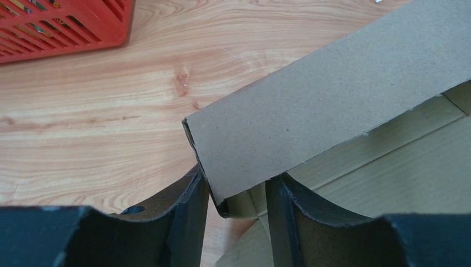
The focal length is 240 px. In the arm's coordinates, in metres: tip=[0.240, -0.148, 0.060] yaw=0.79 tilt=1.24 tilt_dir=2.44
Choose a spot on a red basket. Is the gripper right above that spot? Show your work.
Red basket: at (48, 27)
Spot straight below the gripper: (237, 163)
Error right in the image ≈ -0.183 m
Error up in the image ≈ 0.134 m
Image right, in the arm's axes = (cos(yaw), sin(yaw)) = (cos(0.79), sin(0.79)) = (0.704, 0.710)
Image up, in the arm's axes = (-sin(yaw), cos(yaw)) = (-0.710, 0.704)
Move = error right · image right + error up · image up = -0.183 · (0.704, 0.710) + 0.134 · (-0.710, 0.704) = (-0.224, -0.036) m
Target = tip + move = (0.240, -0.148) + (-0.224, -0.036) = (0.016, -0.184) m
Distance to move = √((-0.224)² + (-0.036)²) = 0.227 m
Lined up (within 0.02 m)? 0.227 ≥ 0.02, so no
